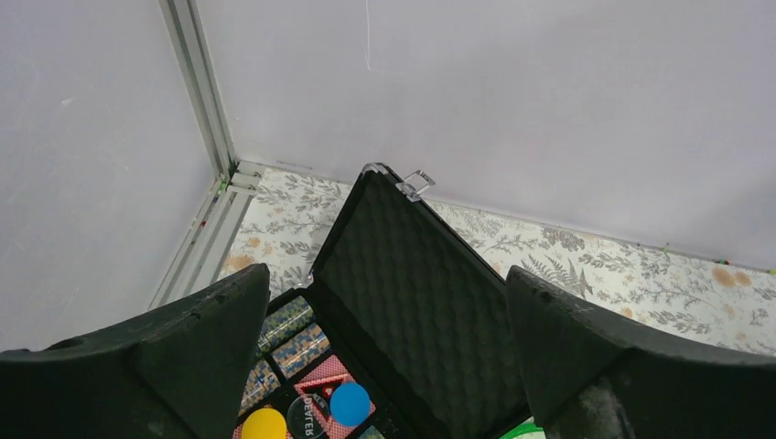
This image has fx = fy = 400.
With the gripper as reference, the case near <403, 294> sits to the right.
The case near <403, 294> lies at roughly 45.9 centimetres from the camera.
